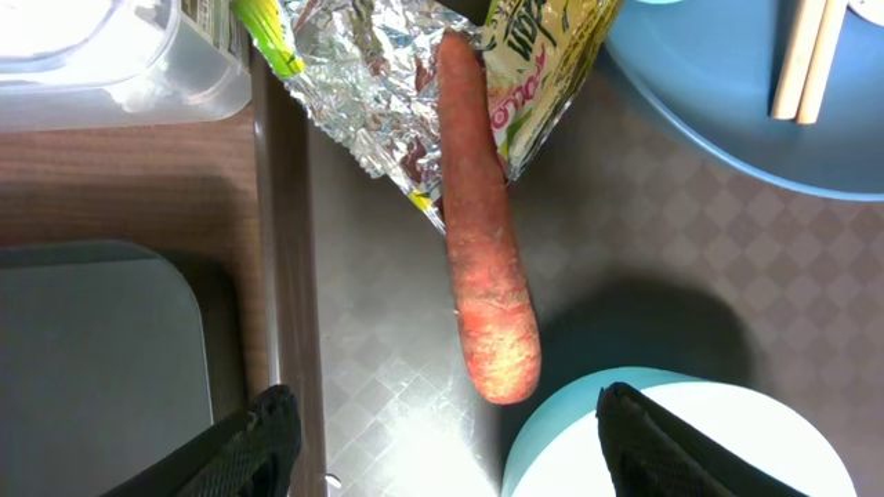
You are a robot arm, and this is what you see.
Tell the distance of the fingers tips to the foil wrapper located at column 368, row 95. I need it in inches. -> 4.4 inches.
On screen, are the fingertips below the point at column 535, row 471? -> No.
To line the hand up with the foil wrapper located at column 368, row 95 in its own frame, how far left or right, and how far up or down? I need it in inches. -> 1.1 inches left, 2.0 inches up.
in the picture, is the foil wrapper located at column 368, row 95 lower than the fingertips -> No.
